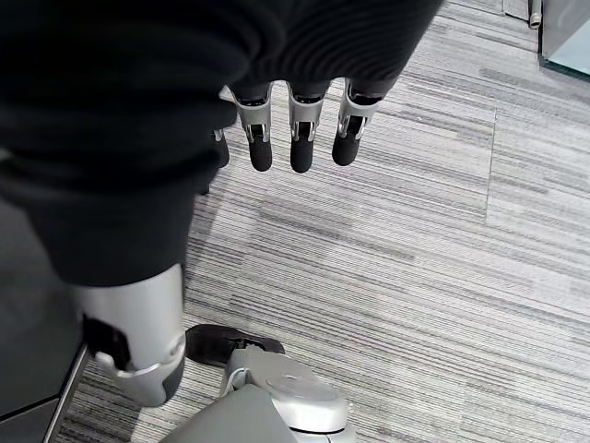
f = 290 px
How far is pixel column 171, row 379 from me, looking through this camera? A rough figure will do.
4in
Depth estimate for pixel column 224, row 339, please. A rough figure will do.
21in
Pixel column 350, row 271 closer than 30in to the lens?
yes
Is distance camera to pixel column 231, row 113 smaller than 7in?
yes
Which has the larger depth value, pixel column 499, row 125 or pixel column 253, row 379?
pixel column 499, row 125
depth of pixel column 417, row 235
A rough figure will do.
24in
